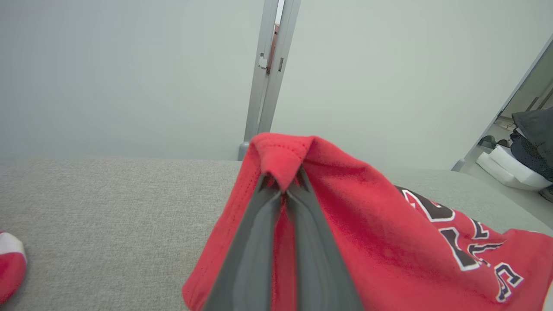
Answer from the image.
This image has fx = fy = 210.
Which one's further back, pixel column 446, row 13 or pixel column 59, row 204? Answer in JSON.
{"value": "pixel column 446, row 13"}
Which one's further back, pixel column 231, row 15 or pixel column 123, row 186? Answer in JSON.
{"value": "pixel column 231, row 15"}
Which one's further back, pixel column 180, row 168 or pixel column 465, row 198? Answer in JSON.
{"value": "pixel column 465, row 198"}
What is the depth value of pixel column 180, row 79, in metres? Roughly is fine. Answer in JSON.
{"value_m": 0.52}
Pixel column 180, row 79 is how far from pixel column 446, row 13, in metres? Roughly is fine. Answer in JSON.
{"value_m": 0.75}
